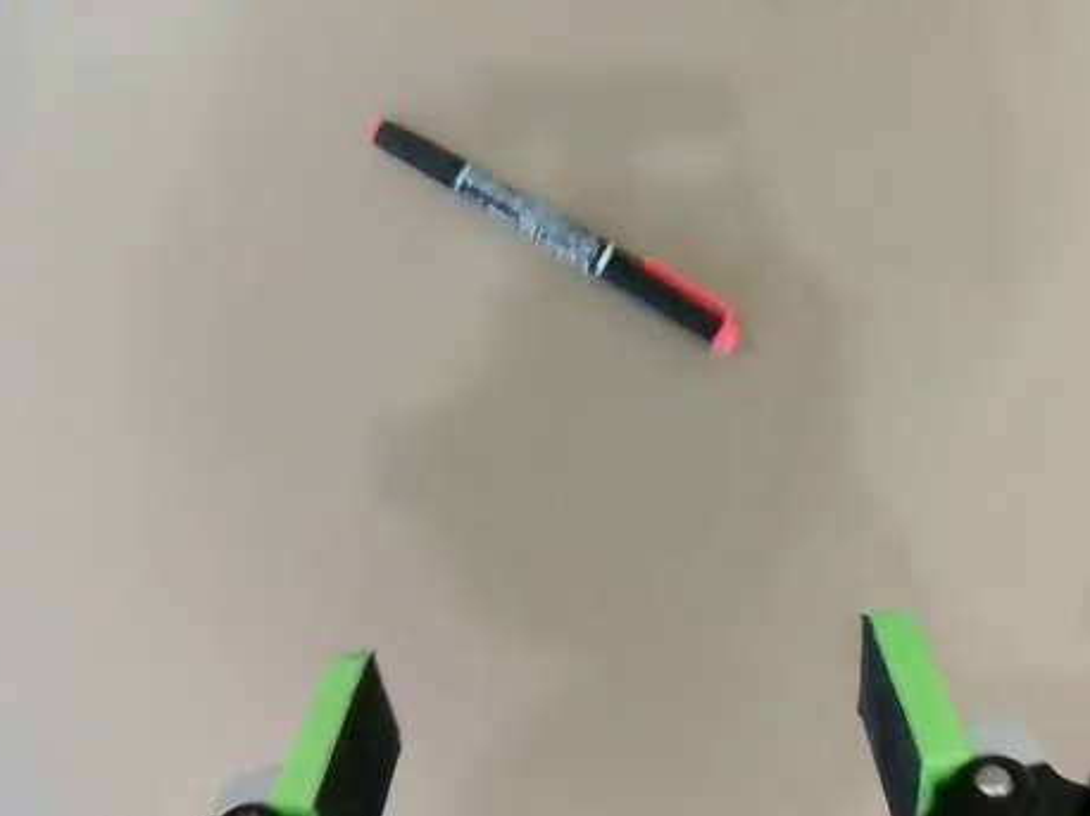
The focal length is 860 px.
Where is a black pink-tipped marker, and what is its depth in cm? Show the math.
Position in the image: (693, 308)
Endpoints: (382, 123), (738, 338)
Span in the image = √((738 − 382)² + (338 − 123)²) = 416 px
Real span ≈ 13.5 cm
Depth = focal length × real span ÷ span in the image = 860 × 13.5 ÷ 416 = 27.9 cm
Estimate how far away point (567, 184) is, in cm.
27.3
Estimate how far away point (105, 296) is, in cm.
29.1
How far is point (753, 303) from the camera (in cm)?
27.8
